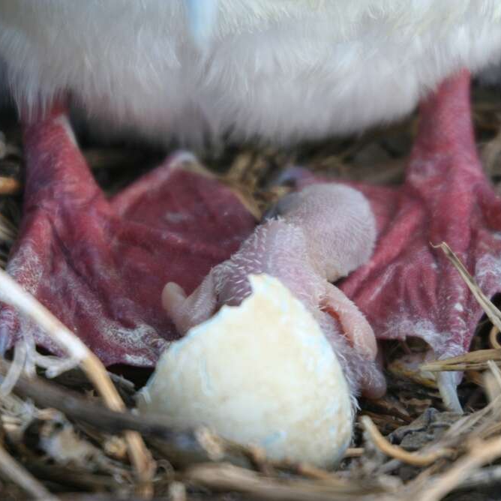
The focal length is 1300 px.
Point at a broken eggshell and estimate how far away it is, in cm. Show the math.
Position in the image: (259, 380)
Endpoints: (169, 349), (353, 412)
Span in pixels = √((353 − 169)² + (412 − 349)²) = 194 px
Physical span ≈ 4.4 cm
Depth = focal length × physical span ÷ span in pixels = 1300 × 4.4 ÷ 194 = 29.5 cm
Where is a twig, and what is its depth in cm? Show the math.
Position in the image: (398, 450)
Endpoints: (361, 425), (450, 455)
Span in pixels = √((450 − 361)² + (455 − 425)²) = 94 px
Physical span ≈ 2.1 cm
Depth = focal length × physical span ÷ span in pixels = 1300 × 2.1 ÷ 94 = 29.0 cm
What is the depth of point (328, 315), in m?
0.33
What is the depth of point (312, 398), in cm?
29.0
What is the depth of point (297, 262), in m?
0.33
